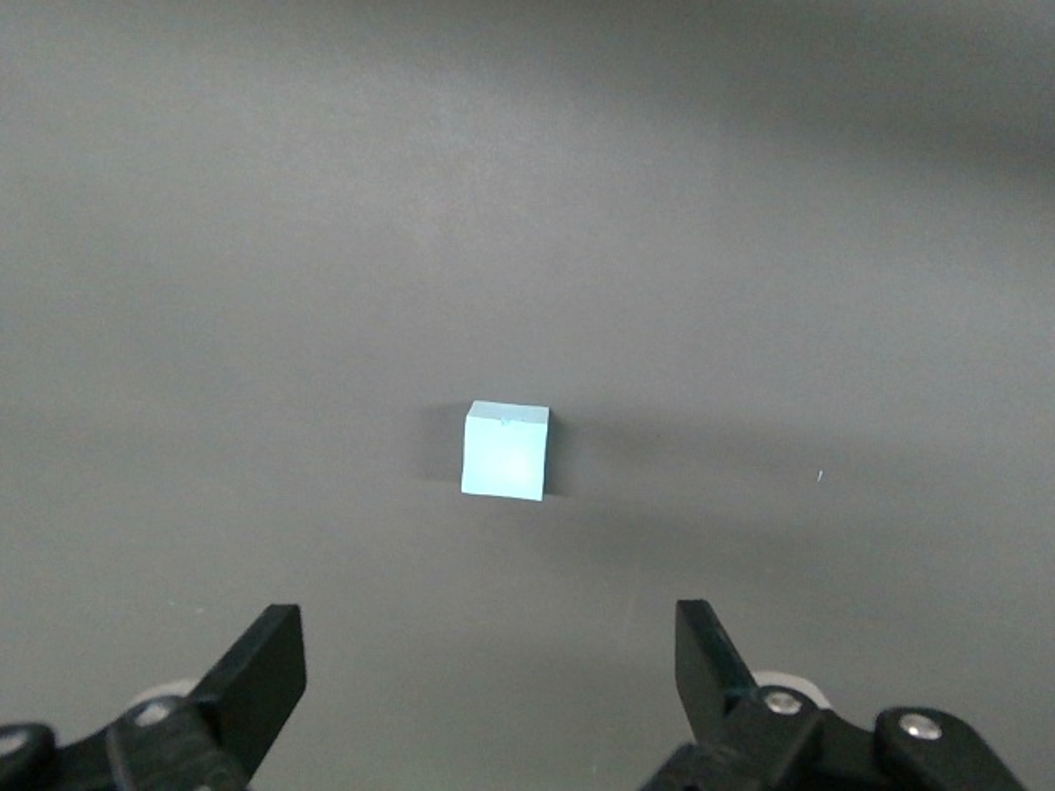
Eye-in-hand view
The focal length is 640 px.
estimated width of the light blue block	57 mm
